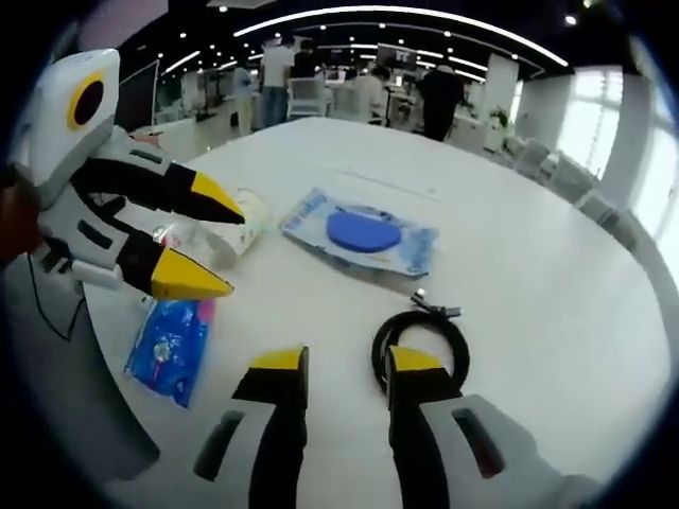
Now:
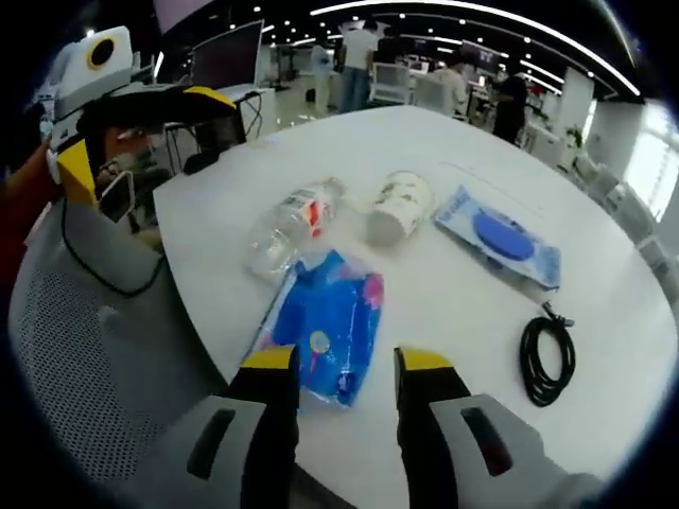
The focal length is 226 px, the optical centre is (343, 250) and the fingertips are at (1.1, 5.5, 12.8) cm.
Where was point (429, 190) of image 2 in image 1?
[263, 202]
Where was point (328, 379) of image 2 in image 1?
[169, 383]
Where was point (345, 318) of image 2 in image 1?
[182, 334]
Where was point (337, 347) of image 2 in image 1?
[176, 358]
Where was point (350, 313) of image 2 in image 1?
[185, 331]
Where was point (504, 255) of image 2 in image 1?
[357, 250]
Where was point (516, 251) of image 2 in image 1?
[373, 243]
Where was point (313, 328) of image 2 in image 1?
[158, 342]
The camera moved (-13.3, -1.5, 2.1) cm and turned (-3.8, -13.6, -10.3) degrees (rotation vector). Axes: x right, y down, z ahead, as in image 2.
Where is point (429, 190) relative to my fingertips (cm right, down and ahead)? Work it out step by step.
In image 1: (263, 202)
Lens distortion: too large to triangulate
Depth by eye ≈ 27.0 cm
Right of the camera ≈ 11.0 cm
Down from the camera ≈ -7.8 cm
From the fingertips = (right, down, depth) - fingertips = (11.0, -7.8, 27.0) - (1.1, 5.5, 12.8) = (9.9, -13.3, 14.2) cm
Between the fingers? no
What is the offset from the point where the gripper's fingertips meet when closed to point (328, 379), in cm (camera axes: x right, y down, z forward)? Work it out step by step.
In image 1: (169, 383)
Lens distortion: too large to triangulate
Depth by eye ≈ 15.6 cm
Right of the camera ≈ -1.2 cm
Down from the camera ≈ 10.1 cm
From the fingertips = (right, down, depth) - fingertips = (-1.2, 10.1, 15.6) - (1.1, 5.5, 12.8) = (-2.3, 4.6, 2.8) cm
Between the fingers? no
